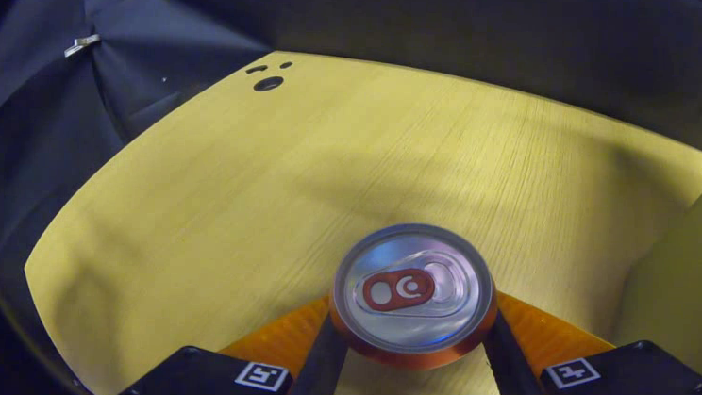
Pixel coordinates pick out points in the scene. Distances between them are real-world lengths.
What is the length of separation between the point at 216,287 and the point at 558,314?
271mm

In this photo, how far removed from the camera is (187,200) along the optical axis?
31.9cm

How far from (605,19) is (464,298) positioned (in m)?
0.331

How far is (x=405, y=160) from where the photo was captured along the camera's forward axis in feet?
0.990

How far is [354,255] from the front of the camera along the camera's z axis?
0.349 feet

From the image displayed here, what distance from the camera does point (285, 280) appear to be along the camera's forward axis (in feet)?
0.766

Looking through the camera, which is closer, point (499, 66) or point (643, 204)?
point (643, 204)

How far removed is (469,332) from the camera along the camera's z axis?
89 millimetres

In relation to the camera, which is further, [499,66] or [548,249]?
[499,66]

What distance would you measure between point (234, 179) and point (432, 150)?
221 mm

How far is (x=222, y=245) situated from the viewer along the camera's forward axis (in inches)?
10.55

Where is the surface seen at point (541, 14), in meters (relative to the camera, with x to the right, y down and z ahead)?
(0.192, -0.220, 0.219)

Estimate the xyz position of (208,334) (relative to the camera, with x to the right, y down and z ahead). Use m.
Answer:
(-0.122, 0.128, 0.207)

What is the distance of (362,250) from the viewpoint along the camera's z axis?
10.7 cm

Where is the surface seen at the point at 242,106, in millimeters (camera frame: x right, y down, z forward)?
(-177, -155, 444)

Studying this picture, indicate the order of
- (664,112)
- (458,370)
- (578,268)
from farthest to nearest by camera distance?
1. (664,112)
2. (578,268)
3. (458,370)

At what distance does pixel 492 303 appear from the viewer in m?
0.095

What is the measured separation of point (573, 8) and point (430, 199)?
10.73 inches

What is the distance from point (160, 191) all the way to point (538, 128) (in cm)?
47.6

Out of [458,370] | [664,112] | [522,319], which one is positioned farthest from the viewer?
[664,112]

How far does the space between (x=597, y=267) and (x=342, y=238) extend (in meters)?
0.217

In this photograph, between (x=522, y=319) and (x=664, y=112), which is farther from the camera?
(x=664, y=112)

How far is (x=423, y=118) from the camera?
344mm
